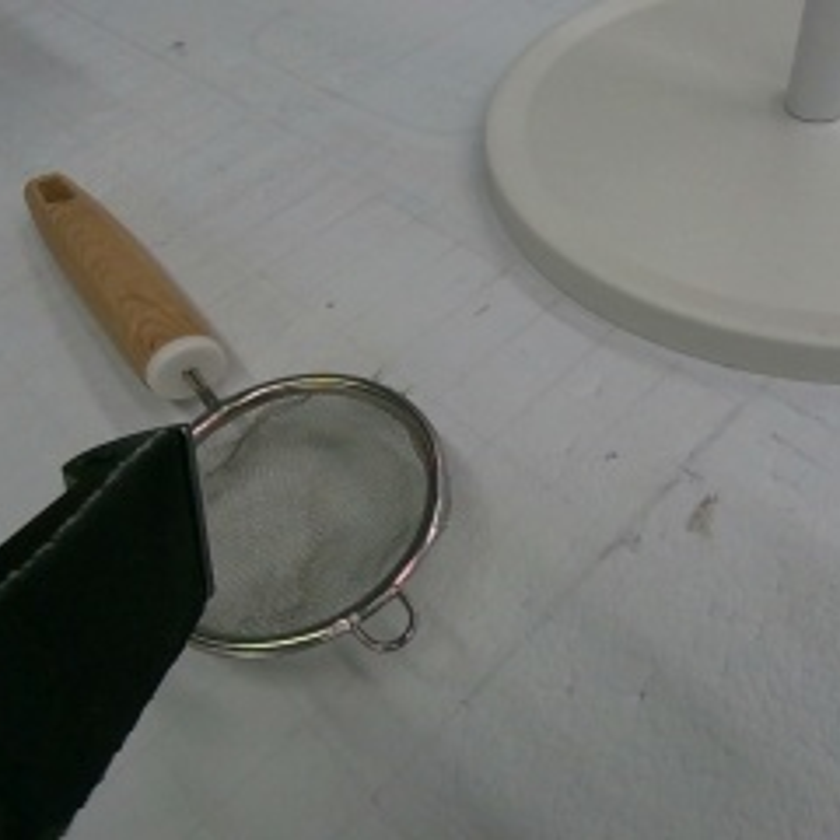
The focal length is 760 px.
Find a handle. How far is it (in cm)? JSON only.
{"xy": [145, 313], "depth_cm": 19.4}
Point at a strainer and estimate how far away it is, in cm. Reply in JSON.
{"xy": [320, 453], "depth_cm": 18.5}
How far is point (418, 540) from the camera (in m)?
0.162
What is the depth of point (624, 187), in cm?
21.6
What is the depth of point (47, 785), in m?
0.062
